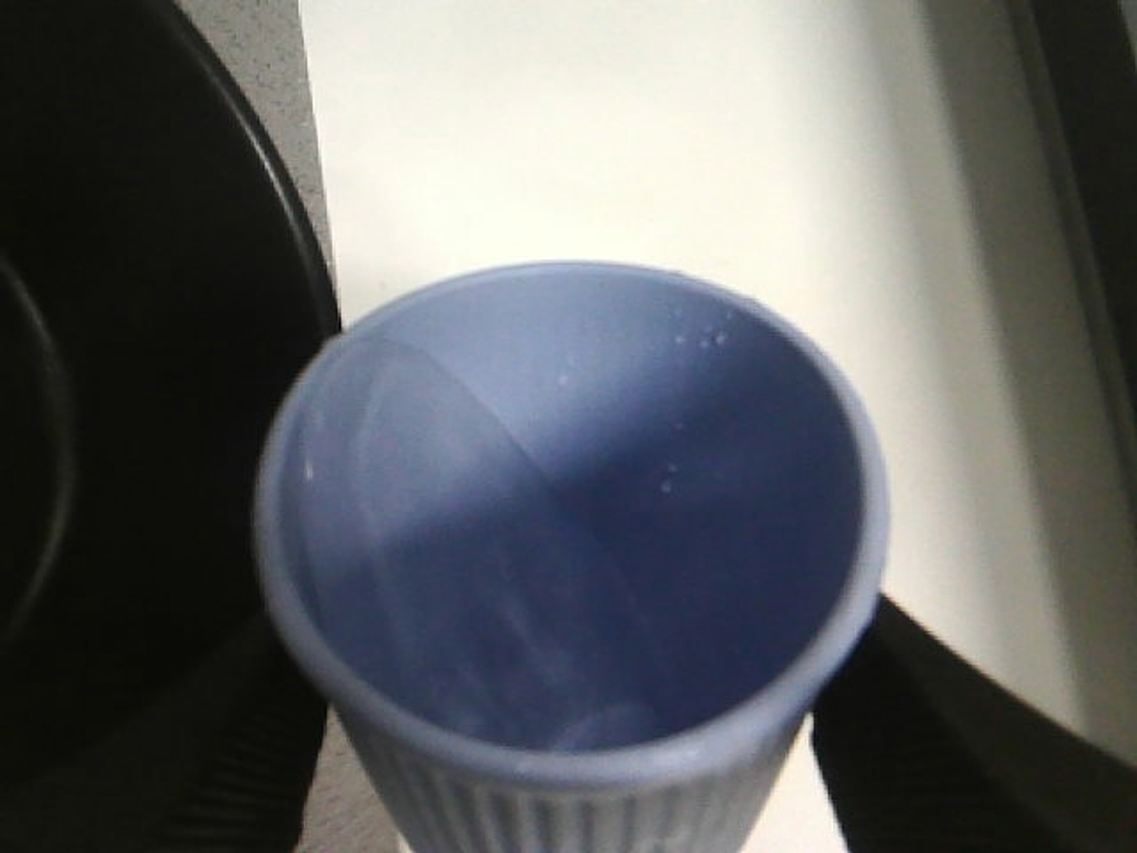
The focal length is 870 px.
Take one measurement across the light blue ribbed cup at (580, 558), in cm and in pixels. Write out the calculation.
Real span ≈ 7.4 cm
Opposite edges: (258, 558), (885, 558)
Span in the image = 885 - 258 = 627 px
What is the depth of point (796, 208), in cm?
33.6
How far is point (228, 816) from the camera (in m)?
0.066
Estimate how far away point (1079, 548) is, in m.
0.294
